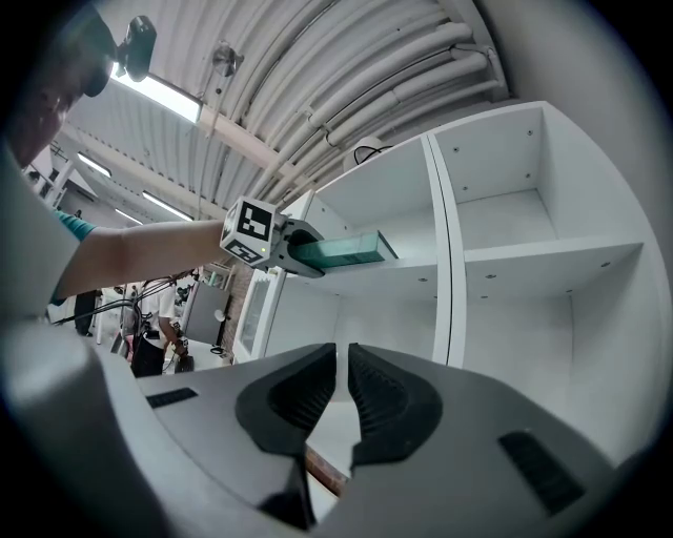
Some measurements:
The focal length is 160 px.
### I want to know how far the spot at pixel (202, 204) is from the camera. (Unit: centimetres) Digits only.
237.4

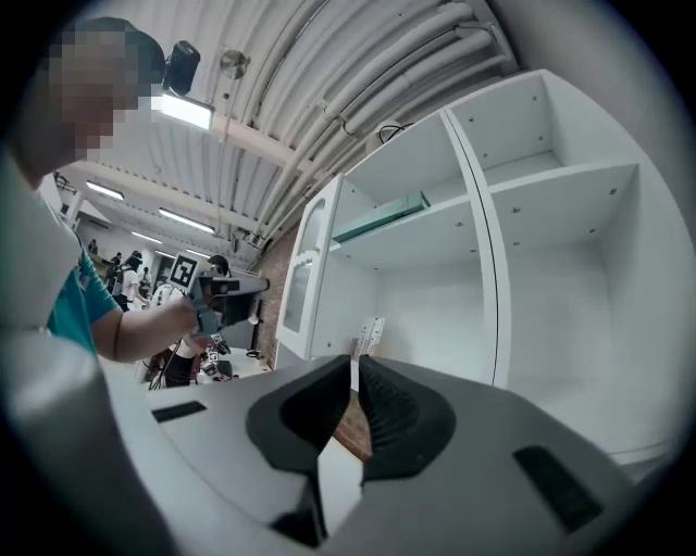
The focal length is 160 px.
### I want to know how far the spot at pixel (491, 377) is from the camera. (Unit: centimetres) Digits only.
13.2

